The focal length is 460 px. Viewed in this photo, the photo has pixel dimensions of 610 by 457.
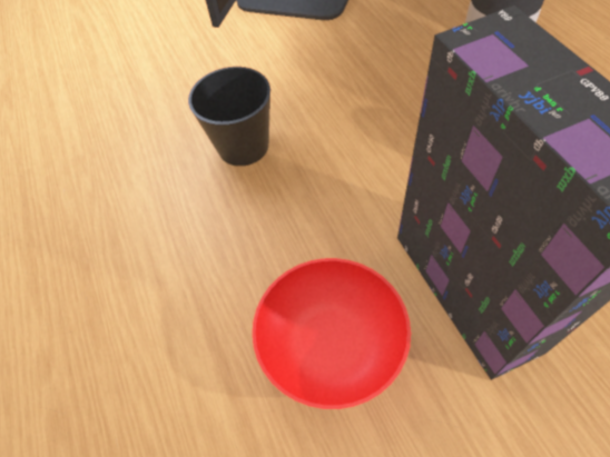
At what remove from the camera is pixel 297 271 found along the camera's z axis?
425 mm

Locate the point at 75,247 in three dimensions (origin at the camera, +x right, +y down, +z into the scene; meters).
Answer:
(-0.252, 0.021, 0.498)

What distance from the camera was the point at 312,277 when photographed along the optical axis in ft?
1.423

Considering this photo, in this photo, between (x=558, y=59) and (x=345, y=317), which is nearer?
(x=558, y=59)

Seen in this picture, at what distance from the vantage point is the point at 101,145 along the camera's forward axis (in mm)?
580

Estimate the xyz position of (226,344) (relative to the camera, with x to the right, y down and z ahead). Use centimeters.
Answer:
(-7.4, 10.9, 42.6)

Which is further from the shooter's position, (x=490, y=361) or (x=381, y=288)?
(x=381, y=288)

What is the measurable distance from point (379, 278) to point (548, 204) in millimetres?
190

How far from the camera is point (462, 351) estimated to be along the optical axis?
0.407 meters

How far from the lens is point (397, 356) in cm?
38.4

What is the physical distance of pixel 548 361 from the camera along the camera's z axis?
39.7cm

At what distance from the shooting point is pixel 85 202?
1.742 ft

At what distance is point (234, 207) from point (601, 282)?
360 mm

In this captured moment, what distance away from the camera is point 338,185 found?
0.517 m

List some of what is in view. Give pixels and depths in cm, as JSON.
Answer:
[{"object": "bowl", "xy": [331, 334], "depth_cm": 42.0}, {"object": "box", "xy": [523, 188], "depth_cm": 25.5}, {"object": "cup", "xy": [233, 103], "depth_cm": 54.7}]

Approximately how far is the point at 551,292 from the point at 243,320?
0.268m

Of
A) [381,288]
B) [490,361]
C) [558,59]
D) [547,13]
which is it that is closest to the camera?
[558,59]

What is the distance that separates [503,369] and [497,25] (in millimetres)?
253
